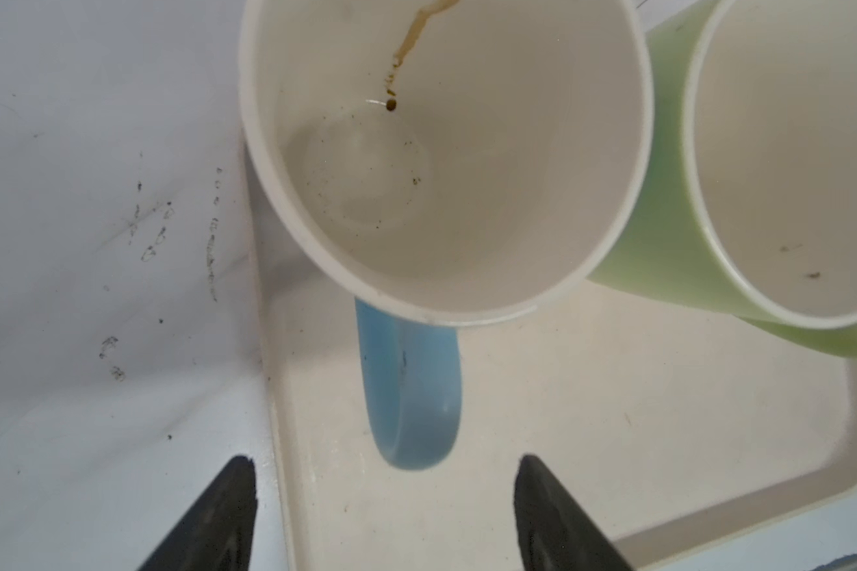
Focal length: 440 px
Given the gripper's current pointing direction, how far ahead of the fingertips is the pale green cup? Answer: roughly 6.3 centimetres
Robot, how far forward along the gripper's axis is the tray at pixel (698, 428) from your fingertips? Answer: roughly 9.1 centimetres
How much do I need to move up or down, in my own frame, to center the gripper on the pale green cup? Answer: up: 3.4 centimetres
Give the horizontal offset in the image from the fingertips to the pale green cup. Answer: right: 12.6 centimetres
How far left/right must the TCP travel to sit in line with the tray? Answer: right: 15.5 centimetres
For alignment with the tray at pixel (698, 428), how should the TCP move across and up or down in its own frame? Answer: right: 15.5 centimetres, then down: 9.0 centimetres
